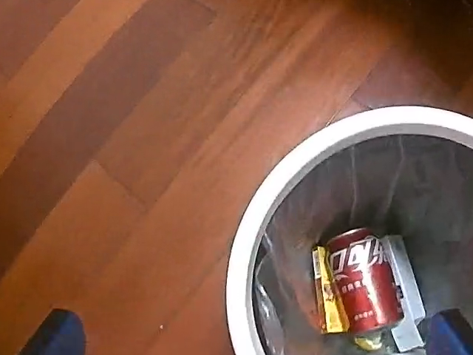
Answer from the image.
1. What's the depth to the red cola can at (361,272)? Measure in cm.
44.0 cm
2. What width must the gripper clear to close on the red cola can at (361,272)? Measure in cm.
6.0 cm
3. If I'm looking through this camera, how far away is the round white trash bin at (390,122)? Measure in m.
0.283 m
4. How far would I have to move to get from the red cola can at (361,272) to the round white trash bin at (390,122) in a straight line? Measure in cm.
20.4 cm
